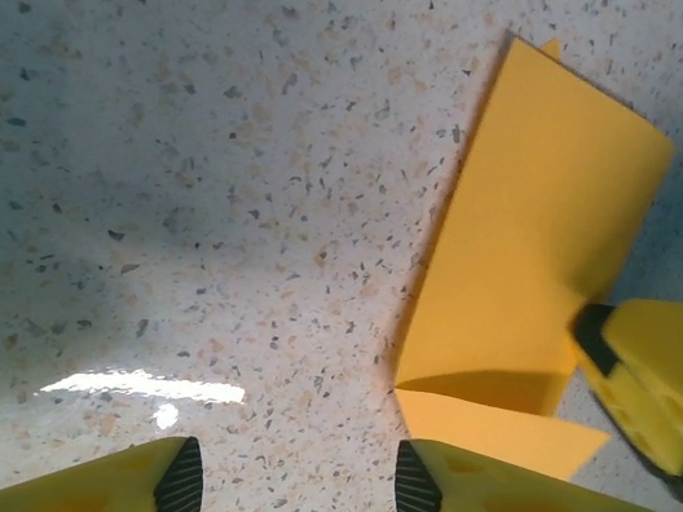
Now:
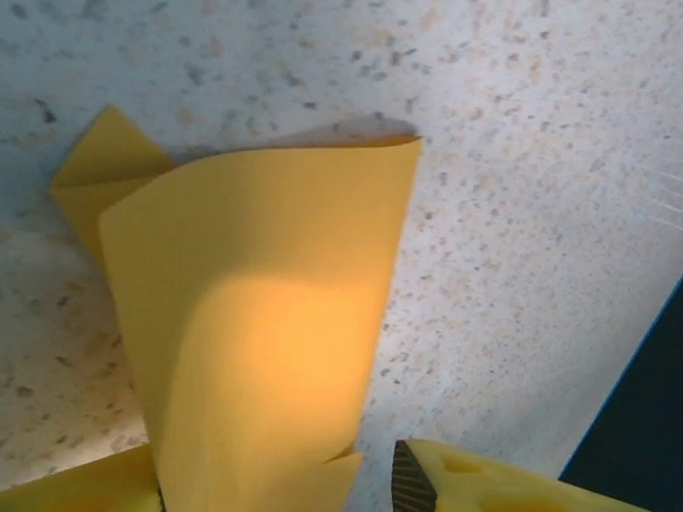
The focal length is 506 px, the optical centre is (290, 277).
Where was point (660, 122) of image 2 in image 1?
out of view
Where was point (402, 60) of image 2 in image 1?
[609, 2]
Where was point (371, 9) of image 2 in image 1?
out of view
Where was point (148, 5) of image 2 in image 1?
out of view
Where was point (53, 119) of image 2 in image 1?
[433, 7]
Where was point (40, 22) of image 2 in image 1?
out of view
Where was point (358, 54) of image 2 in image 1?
out of view
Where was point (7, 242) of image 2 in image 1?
[399, 79]
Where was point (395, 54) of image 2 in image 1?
out of view
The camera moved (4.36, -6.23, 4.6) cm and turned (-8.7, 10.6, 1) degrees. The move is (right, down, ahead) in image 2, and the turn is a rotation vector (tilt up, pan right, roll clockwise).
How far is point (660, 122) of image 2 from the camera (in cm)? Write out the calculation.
Same point in image 1: out of view, so can't triangulate
Depth ≈ 23.9 cm
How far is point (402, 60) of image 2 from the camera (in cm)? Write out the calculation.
Same point in image 1: (609, 2)
Lens distortion: small
With the camera's turn undone = (609, 2) rotated by (8.7, -10.6, -1) degrees = (508, -79)
Disparity in y = -79 − 60 = -139 px
Pixels from centre = -79 − 277 = -356 px
Depth = (focal length × move down − pixels from centre × move ahead) ÷ disparity = (506 × (-6.23) − (-356) × 4.6) ÷ (-139) = (-3152.38 − (-1637.6)) ÷ (-139) = -1514.78 ÷ (-139) = 10.9 cm
